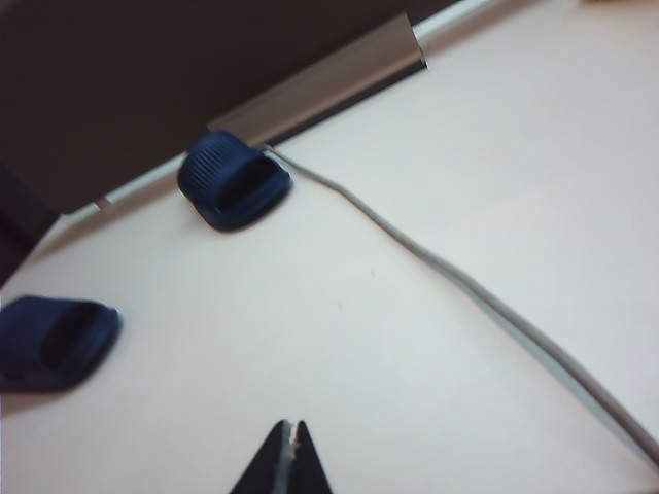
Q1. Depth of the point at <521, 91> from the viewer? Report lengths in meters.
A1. About 0.476 meters

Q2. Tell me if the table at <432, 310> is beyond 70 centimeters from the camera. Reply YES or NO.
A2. NO

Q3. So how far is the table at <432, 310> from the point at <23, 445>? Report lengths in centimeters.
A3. About 43.4 centimeters

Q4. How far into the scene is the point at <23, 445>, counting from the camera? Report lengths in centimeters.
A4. About 46.7 centimeters

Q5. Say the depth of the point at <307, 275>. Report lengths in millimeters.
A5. About 432 millimeters

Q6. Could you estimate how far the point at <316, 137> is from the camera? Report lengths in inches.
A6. About 26.3 inches

